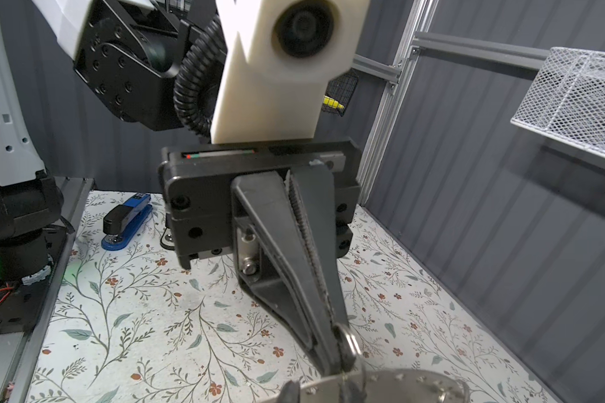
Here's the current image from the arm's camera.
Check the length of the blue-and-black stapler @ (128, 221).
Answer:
Around 5.2 inches.
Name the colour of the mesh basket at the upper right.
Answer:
White
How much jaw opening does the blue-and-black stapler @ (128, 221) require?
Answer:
Around 2.2 inches.
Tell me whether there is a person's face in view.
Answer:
No, there is no face in view.
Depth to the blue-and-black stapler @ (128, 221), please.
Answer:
Around 20.7 inches.
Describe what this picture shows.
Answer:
A robot arm with a dark gripper reaches down over a floral-patterned work surface, with a stapler to the left and a white mesh basket on the right.
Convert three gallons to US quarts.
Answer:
12 quarts
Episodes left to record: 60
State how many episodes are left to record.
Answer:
There are 60 episodes left to record.
